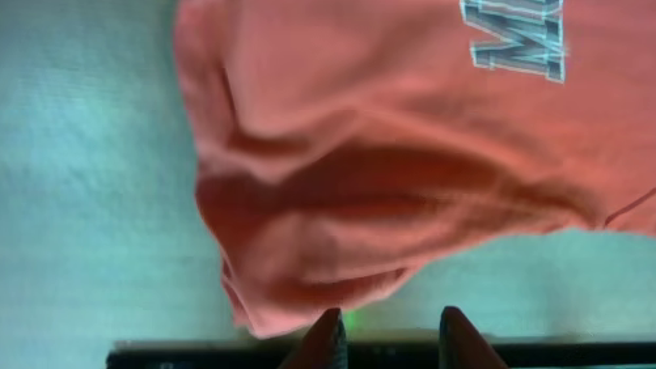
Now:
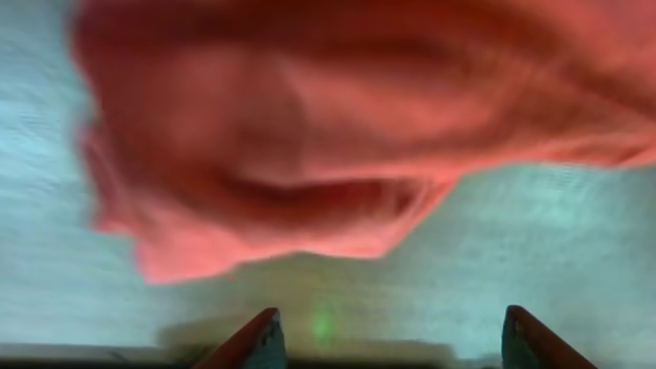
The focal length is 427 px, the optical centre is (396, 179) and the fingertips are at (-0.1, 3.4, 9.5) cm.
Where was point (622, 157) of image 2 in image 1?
[548, 230]
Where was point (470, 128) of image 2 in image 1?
[438, 236]
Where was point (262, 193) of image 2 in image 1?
[316, 287]
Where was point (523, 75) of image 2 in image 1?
[471, 200]
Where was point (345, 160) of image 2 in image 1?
[362, 266]
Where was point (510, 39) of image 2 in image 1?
[462, 180]
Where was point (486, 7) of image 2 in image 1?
[446, 160]
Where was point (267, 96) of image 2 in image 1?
[316, 238]
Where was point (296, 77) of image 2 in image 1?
[331, 226]
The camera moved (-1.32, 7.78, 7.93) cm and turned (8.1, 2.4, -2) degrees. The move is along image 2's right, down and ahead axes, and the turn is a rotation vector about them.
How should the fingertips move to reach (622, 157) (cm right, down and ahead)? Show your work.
In image 1: (548, 230)
Lens distortion: small
Corrected for the turn = (548, 230) rotated by (-8.1, -2.4, 2) degrees = (529, 297)
Parallax in y = 297 - 157 = 140 px
Pixels from centre = 297 - 179 = 118 px
Depth = (focal length * move down - pixels from centre * move ahead) / parallax = (427 * 7.78 - 118 * 7.93) / 140 = (3322.06 - 935.74) / 140 = 2386.32 / 140 = 17.0 cm
Right of the camera = (x - centre x) * depth / focal length = (622 - 396) * 17.0 / 427 = 9.0 cm
Down from the camera = (y - centre y) * depth / focal length = (157 - 179) * 17.0 / 427 = -0.9 cm
Offset = (right, down, depth) - fingertips = (9.0, -0.9, 17.0) - (-0.1, 3.4, 9.5) = (9.1, -4.3, 7.5) cm
Would the fingertips close on that exact spot? no
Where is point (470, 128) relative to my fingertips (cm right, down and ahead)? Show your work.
In image 1: (438, 236)
Lens distortion: small
Corrected for the turn = (438, 236) rotated by (-8.1, -2.4, 2) degrees = (418, 300)
Parallax in y = 300 - 128 = 172 px
Pixels from centre = 300 - 179 = 121 px
Depth = (focal length * move down - pixels from centre * move ahead) / parallax = (427 * 7.78 - 121 * 7.93) / 172 = (3322.06 - 959.53) / 172 = 2362.53 / 172 = 13.7 cm
Right of the camera = (x - centre x) * depth / focal length = (470 - 396) * 13.7 / 427 = 2.4 cm
Down from the camera = (y - centre y) * depth / focal length = (128 - 179) * 13.7 / 427 = -1.6 cm
Offset = (right, down, depth) - fingertips = (2.4, -1.6, 13.7) - (-0.1, 3.4, 9.5) = (2.5, -5.0, 4.2) cm
Would the fingertips close on that exact spot? no
